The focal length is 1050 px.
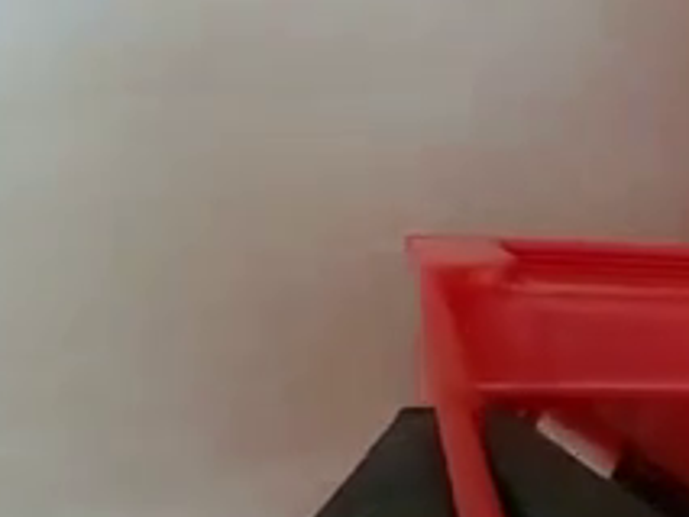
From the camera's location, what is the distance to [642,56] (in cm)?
17.2

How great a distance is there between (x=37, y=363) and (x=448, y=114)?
0.076 m

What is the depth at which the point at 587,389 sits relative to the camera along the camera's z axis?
11.7cm

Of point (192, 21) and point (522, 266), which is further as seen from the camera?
point (192, 21)

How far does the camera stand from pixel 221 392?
16.9 centimetres

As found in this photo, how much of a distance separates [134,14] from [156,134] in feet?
0.060

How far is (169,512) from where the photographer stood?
6.74 inches

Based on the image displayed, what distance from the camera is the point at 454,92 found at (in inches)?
6.61

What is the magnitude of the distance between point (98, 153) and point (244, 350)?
0.127 ft

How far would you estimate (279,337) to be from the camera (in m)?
0.170

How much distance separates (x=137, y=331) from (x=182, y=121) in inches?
1.33

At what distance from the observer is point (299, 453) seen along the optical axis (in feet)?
0.568

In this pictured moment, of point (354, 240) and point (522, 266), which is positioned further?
point (354, 240)

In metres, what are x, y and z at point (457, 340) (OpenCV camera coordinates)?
(0.012, 0.009, 0.111)

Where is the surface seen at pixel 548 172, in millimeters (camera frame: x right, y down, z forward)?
(33, -14, 172)

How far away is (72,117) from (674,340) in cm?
9.4

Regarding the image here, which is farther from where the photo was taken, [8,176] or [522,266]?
[8,176]

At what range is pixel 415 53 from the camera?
16.6 cm

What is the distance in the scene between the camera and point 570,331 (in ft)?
0.382

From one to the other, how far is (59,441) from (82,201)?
0.039 m

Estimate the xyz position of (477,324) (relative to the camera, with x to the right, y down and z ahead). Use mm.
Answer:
(15, 7, 117)
